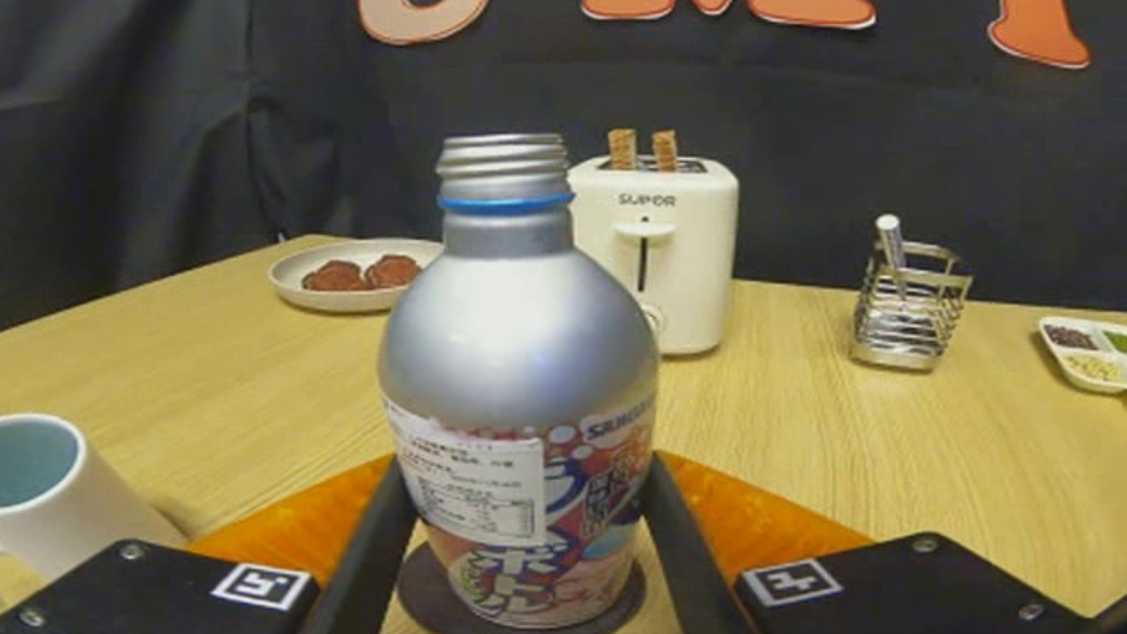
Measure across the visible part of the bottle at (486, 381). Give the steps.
Real size ≈ 5.8 cm
Opposite edges: (379, 381), (656, 381)
Size in pixels = 656 - 379 = 277 px
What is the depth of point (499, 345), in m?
0.102
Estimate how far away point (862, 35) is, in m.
0.529
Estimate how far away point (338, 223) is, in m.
1.004
